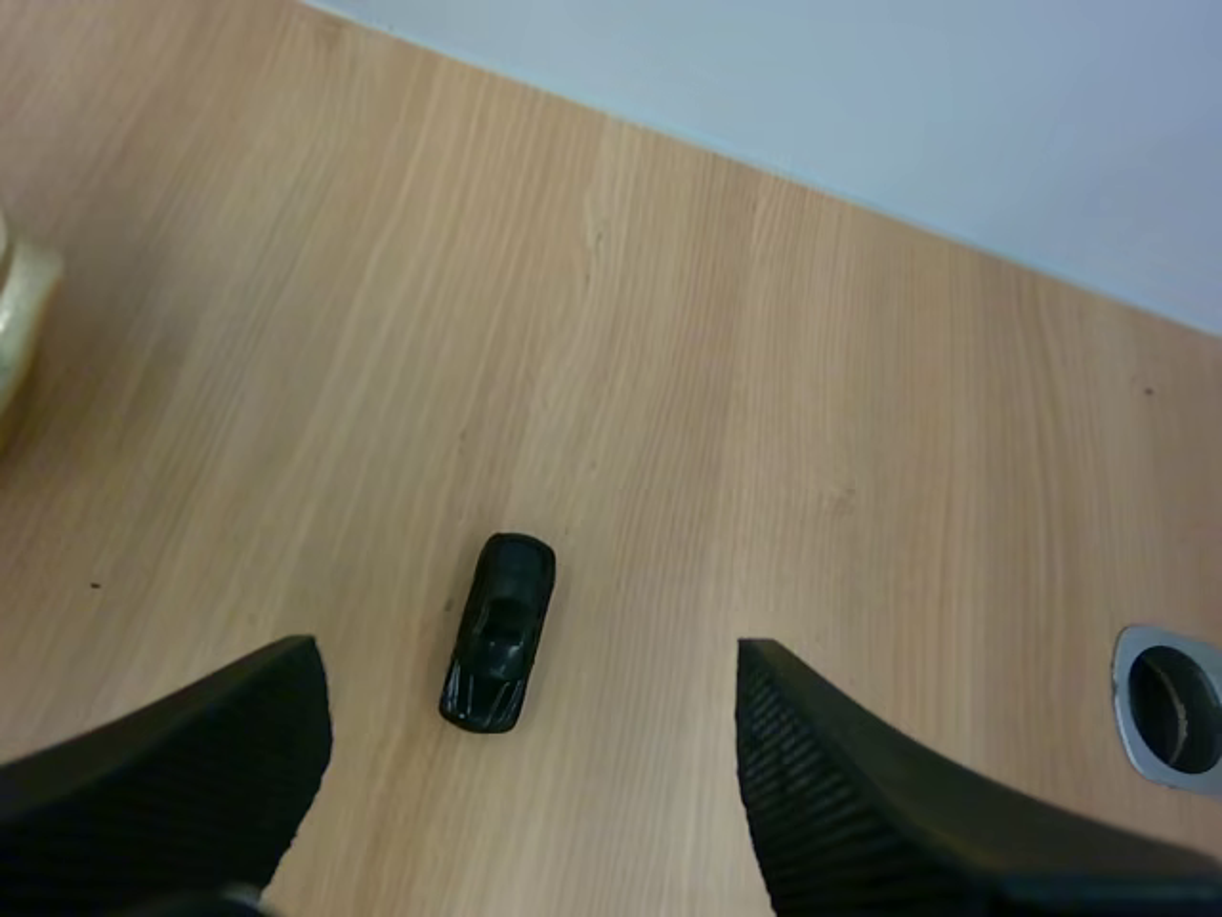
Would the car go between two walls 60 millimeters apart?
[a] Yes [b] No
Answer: a
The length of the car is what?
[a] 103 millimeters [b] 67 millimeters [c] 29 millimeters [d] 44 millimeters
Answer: b
